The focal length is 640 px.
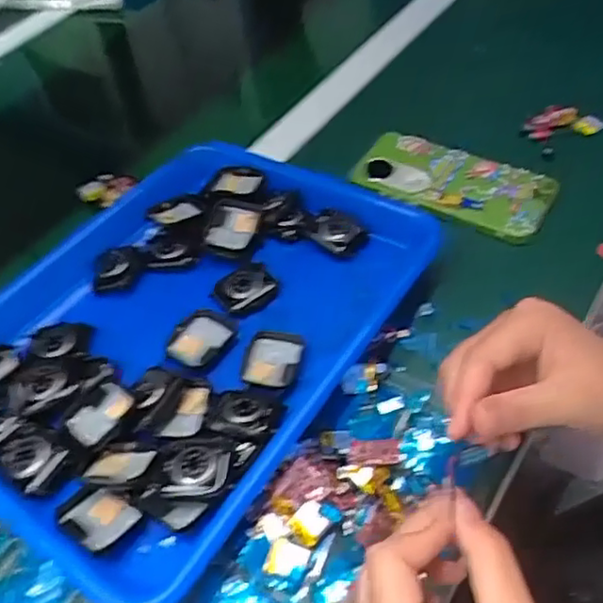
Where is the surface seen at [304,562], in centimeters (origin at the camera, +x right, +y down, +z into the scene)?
(0.2, 14.2, 34.9)

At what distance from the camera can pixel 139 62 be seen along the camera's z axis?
47.05 inches

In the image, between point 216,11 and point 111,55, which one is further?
point 111,55

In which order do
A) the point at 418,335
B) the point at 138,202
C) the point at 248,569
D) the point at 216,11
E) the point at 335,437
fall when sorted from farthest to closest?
the point at 216,11, the point at 138,202, the point at 418,335, the point at 335,437, the point at 248,569

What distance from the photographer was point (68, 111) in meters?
1.396

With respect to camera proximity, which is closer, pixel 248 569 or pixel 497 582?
pixel 497 582

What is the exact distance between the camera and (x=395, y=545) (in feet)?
0.884

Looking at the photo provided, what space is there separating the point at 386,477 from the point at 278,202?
227 millimetres

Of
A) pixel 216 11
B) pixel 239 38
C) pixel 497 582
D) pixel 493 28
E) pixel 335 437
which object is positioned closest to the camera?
pixel 497 582

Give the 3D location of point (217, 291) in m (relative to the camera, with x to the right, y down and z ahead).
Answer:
(-0.060, -0.007, 0.455)

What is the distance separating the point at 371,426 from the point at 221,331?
0.119 m

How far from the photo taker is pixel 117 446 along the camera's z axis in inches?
15.28

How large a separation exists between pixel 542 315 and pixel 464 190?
204 mm

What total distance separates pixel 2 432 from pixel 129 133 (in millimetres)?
1212

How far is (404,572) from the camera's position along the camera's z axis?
26.1 centimetres

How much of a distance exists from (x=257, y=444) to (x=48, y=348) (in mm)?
165

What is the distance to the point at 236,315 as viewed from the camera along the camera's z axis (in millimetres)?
449

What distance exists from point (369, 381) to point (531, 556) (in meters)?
0.189

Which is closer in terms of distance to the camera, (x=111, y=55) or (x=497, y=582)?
(x=497, y=582)

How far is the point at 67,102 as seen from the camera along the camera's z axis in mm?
1352

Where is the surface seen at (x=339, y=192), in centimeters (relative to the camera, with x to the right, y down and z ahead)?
(2.8, -8.1, 48.1)

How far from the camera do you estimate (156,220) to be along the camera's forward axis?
496mm

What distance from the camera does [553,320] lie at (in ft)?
1.070
